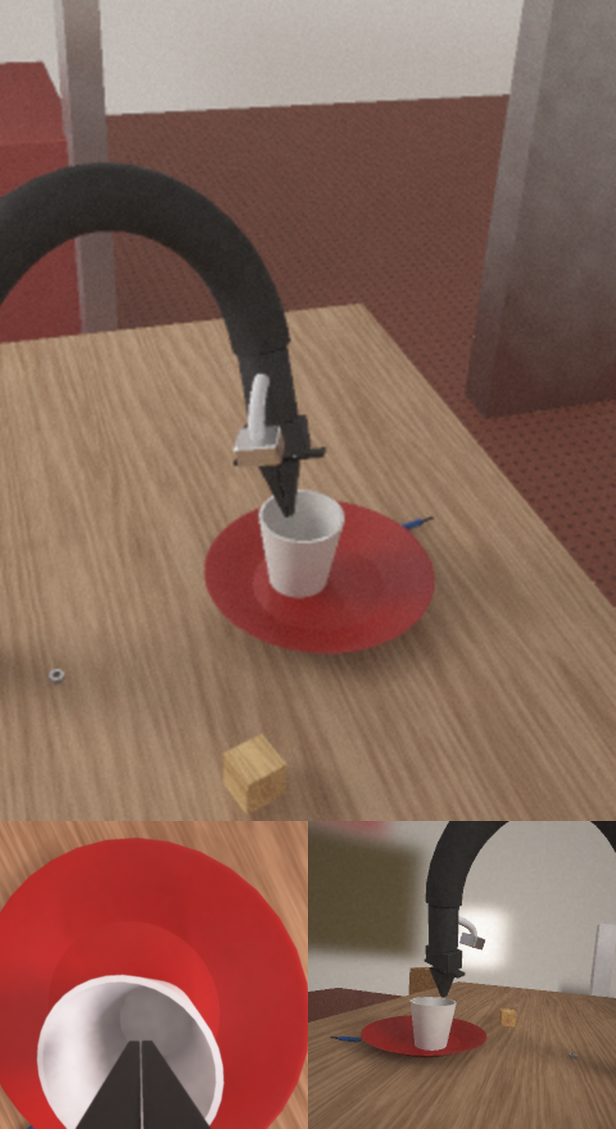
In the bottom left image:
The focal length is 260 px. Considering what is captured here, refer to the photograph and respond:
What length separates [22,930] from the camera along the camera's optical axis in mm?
198

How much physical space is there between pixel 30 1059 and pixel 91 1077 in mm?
92

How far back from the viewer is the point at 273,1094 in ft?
0.56

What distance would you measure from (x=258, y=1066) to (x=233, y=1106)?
3.4cm

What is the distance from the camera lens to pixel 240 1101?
0.18 metres

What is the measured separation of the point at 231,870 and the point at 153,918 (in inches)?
2.39

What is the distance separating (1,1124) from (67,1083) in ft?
0.56

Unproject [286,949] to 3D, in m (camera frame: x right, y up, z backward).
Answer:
(0.080, 0.016, -0.159)

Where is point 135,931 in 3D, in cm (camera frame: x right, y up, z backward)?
(-1.4, 3.3, -19.5)

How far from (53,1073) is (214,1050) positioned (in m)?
0.08

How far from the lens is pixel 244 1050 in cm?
18.3

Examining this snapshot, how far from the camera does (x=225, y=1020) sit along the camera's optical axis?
0.618 ft

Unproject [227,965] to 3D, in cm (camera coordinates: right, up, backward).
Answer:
(5.2, 0.7, -18.1)

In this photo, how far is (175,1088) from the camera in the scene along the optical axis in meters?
0.07

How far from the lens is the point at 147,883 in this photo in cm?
17.9

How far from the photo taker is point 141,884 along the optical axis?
181 mm

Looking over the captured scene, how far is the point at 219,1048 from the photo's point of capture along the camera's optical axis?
0.627ft
